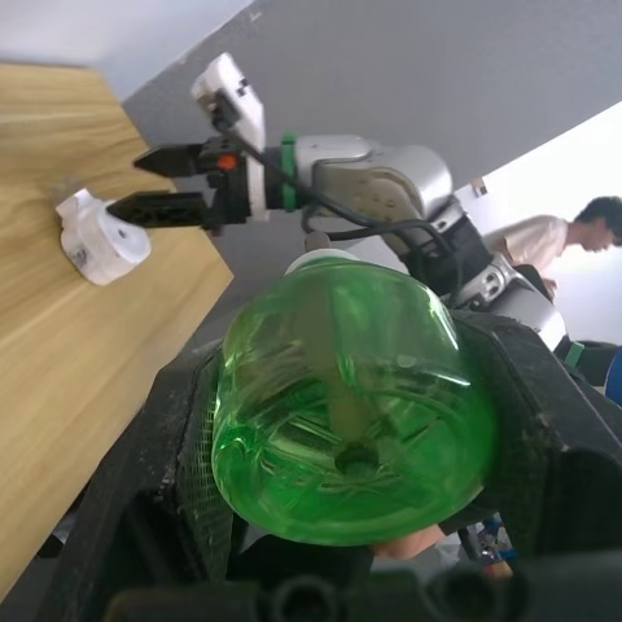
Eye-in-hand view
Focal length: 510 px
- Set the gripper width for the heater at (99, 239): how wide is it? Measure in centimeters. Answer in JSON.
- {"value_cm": 4.4}
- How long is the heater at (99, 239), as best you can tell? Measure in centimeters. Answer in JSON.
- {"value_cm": 7.3}
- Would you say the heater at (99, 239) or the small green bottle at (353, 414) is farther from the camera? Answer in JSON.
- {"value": "heater"}
